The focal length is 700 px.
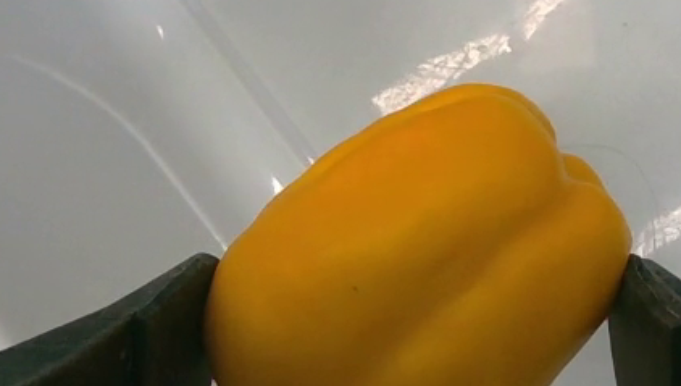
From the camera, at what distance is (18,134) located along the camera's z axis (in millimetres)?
252

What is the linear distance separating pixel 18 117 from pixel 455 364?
19.4cm

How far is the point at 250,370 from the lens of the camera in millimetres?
125

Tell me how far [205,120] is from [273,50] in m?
0.04

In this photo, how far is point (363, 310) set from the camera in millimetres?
118

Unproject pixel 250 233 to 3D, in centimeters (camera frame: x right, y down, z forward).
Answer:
(-1.6, 0.7, 13.2)

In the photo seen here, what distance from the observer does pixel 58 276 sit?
229 millimetres

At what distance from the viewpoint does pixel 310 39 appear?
30.6 cm

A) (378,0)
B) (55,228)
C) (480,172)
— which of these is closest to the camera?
(480,172)

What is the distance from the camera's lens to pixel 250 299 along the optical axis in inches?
4.90

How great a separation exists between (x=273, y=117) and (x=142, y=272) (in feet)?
0.31

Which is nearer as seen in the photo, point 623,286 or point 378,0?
point 623,286

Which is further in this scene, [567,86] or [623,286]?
[567,86]

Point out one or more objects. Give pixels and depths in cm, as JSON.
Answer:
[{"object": "white rectangular tub", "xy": [20, 37], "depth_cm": 28.0}, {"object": "yellow bell pepper", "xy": [412, 286], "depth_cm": 11.7}]

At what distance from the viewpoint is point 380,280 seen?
117 mm

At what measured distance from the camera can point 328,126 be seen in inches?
12.23

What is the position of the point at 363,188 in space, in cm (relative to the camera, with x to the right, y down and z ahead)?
(0.4, -0.1, 12.2)

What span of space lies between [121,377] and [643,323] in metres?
0.09
